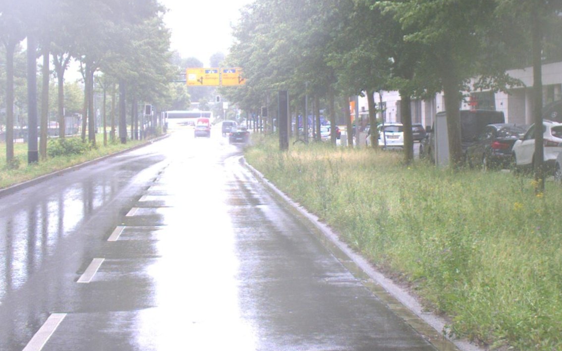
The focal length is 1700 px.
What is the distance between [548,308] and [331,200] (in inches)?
747

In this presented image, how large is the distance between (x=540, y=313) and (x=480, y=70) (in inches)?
1153

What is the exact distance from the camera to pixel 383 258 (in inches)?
780

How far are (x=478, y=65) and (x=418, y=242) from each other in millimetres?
19052

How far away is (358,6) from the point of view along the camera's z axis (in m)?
40.9

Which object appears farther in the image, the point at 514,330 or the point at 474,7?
the point at 474,7

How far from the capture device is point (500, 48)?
127 ft

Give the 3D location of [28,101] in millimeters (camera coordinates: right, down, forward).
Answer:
(-7529, -2211, 50668)

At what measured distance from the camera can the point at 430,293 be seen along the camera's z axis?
15596mm

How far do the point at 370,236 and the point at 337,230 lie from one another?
19.3ft

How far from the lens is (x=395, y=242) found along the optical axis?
20.0 m

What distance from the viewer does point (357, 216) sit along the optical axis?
2327 cm

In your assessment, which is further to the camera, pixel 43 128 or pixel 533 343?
pixel 43 128

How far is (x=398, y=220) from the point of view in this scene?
2167 centimetres

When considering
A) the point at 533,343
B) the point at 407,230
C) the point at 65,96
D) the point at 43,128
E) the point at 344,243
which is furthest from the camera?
the point at 65,96

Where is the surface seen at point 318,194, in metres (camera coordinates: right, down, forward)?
(0.72, 0.37, 32.38)

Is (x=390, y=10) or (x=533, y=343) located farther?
(x=390, y=10)

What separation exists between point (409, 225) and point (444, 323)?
27.4 feet

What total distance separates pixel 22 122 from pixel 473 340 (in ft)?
130

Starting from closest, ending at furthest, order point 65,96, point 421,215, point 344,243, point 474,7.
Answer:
point 421,215 → point 344,243 → point 474,7 → point 65,96

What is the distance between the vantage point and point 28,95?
50.7 m

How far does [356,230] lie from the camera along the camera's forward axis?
2381 cm

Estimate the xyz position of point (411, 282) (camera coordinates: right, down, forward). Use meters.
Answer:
(1.30, 1.06, 16.95)
